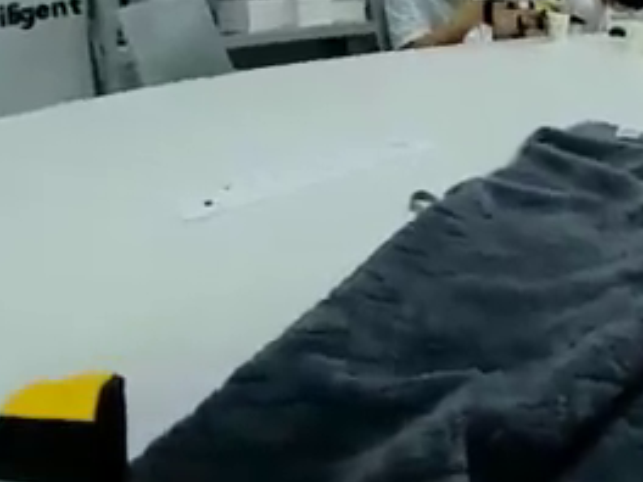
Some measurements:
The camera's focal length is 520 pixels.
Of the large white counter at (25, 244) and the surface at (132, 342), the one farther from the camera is the large white counter at (25, 244).
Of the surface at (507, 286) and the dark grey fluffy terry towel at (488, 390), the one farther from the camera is the surface at (507, 286).
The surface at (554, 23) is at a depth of 142.8 cm.
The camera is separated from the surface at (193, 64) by 148.0 cm.
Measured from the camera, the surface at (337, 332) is 25.2 cm away.
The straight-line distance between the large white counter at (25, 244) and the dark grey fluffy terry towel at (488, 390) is 39.4 cm.
